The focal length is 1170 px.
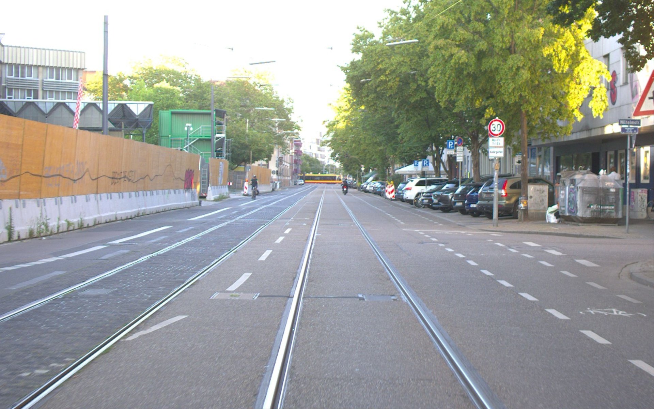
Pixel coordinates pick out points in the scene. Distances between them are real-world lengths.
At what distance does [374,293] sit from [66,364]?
641 centimetres

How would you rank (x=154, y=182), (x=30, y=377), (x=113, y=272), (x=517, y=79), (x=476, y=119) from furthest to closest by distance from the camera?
(x=476, y=119)
(x=154, y=182)
(x=517, y=79)
(x=113, y=272)
(x=30, y=377)

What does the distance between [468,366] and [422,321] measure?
2.79m

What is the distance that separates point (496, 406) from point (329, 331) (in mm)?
3697

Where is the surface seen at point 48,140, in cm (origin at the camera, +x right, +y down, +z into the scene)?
(-727, -156, 3076)

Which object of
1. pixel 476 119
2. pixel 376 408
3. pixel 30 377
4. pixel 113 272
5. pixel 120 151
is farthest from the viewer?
pixel 476 119

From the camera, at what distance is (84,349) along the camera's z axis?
394 inches

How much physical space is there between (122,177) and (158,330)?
102 ft

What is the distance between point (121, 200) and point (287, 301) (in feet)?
94.1

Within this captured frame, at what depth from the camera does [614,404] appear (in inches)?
319

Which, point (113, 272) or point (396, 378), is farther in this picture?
point (113, 272)

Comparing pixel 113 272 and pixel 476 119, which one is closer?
pixel 113 272

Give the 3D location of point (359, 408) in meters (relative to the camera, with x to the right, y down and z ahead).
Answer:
(0.22, 1.33, 7.53)

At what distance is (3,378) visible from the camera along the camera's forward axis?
8424 mm

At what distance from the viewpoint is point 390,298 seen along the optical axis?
1433 cm

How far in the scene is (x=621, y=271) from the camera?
19.5 metres

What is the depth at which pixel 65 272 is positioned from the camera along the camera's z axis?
57.2 ft

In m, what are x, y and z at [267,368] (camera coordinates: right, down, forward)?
(-0.45, 1.31, 9.16)

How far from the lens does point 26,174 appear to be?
1144 inches

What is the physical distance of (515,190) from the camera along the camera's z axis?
4521 cm

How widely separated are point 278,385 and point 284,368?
66 cm

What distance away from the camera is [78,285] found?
15475 mm

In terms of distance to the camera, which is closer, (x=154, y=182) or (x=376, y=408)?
(x=376, y=408)
